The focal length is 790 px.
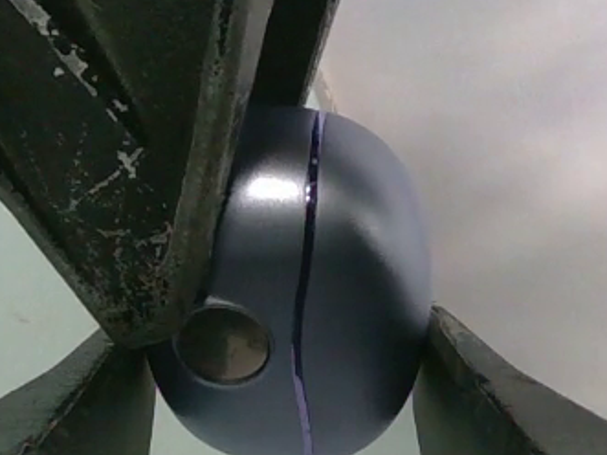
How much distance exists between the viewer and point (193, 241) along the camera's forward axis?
0.352 feet

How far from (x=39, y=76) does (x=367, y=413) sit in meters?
0.07

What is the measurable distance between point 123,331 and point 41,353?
0.34m

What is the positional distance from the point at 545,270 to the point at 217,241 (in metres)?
0.48

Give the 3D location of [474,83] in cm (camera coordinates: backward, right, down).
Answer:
(-57.0, 12.2, -10.3)

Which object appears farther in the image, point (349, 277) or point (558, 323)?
point (558, 323)

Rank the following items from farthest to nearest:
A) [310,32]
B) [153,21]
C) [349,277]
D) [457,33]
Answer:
[457,33]
[310,32]
[349,277]
[153,21]

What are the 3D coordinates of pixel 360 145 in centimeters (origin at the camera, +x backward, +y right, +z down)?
(-12.1, 0.9, -1.2)

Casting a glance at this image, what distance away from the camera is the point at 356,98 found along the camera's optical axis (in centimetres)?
65.0

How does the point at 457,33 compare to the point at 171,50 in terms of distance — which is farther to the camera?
the point at 457,33

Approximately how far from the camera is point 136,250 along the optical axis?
108mm

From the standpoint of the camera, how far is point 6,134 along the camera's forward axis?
0.10m

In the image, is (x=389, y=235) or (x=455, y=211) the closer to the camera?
(x=389, y=235)

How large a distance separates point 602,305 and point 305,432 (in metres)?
0.45

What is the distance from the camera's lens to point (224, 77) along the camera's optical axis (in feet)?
0.30

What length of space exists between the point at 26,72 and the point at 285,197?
3.8cm

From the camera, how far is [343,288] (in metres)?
0.11

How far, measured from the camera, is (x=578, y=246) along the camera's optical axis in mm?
532

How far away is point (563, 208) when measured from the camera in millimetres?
535

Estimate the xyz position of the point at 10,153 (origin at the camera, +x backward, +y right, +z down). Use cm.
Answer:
(-10.2, -3.8, -1.0)

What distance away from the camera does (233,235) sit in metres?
0.11

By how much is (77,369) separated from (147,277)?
16mm

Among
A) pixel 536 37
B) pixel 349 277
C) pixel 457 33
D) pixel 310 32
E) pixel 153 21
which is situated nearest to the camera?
pixel 153 21
